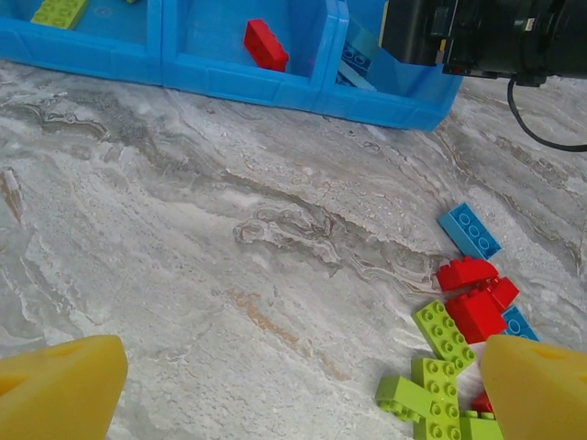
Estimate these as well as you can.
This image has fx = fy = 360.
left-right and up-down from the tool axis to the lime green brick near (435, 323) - right by 12.5 cm, then down by 16.1 cm
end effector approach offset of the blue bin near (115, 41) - 28.0 cm
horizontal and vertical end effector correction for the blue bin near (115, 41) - left by 16.5 cm, then up by 7.9 cm
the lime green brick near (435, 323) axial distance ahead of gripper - 19.5 cm
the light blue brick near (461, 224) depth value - 38.6 cm
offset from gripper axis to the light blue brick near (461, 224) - right by 17.2 cm, then down by 9.8 cm
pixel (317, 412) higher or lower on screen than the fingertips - lower
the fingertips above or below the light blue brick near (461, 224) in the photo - below
